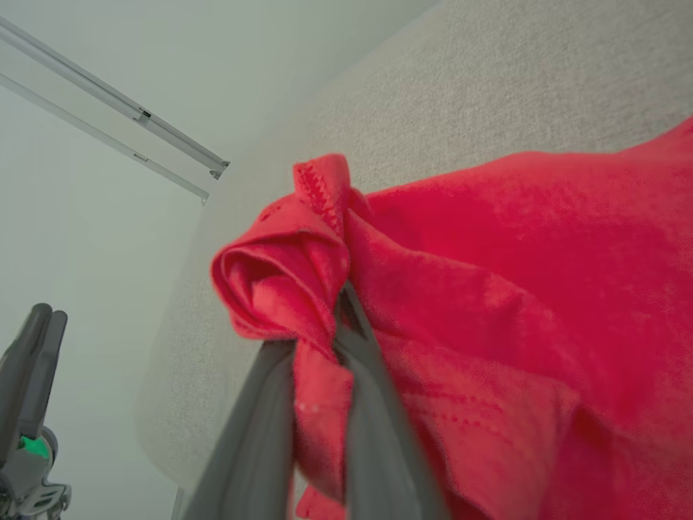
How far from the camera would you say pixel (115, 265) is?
81.0 cm
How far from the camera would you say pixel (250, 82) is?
81.4 cm
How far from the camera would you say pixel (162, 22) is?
69.9 cm
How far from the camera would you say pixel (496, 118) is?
22.8 cm
